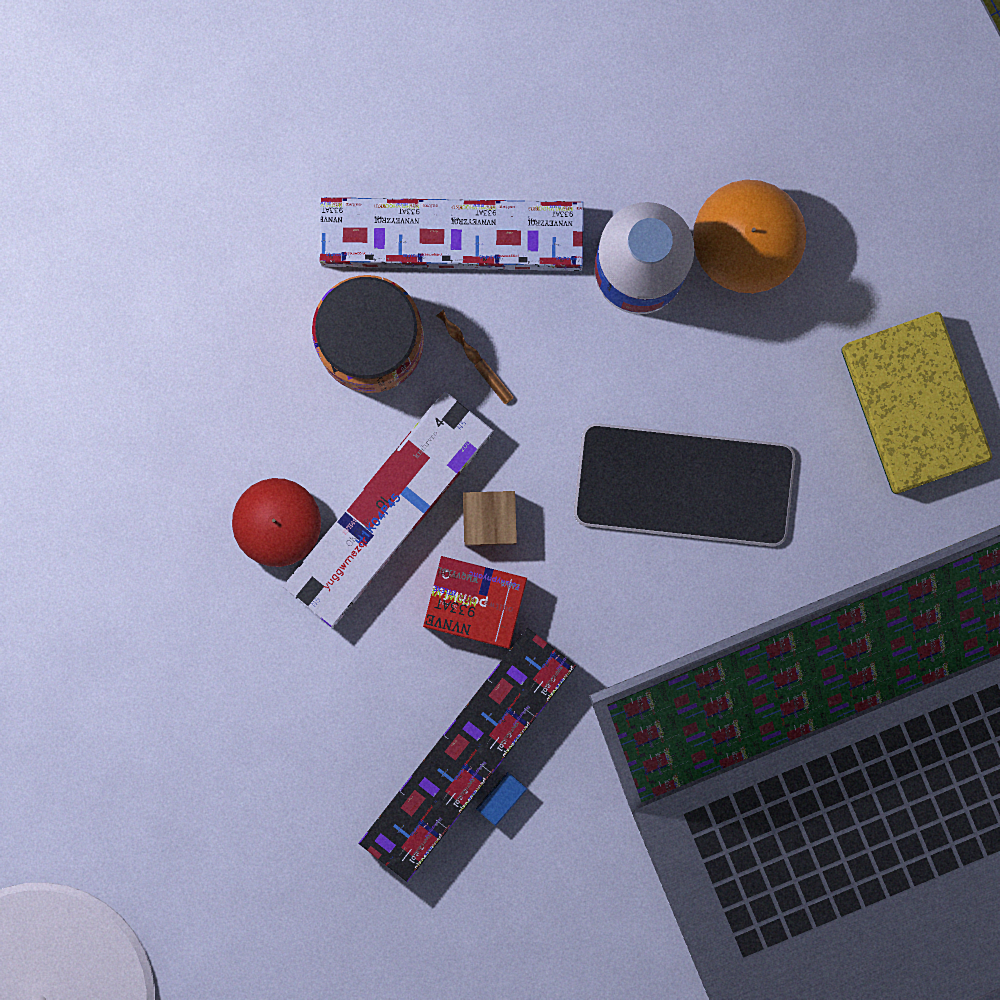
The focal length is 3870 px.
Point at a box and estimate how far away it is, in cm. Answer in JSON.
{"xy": [475, 602], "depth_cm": 275.3}
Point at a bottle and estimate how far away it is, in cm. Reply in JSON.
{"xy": [643, 257], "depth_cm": 260.9}
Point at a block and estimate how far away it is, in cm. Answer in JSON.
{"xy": [501, 798], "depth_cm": 276.4}
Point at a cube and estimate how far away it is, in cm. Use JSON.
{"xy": [489, 518], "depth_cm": 275.8}
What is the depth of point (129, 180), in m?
2.81
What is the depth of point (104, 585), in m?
2.79
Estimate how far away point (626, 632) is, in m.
2.79
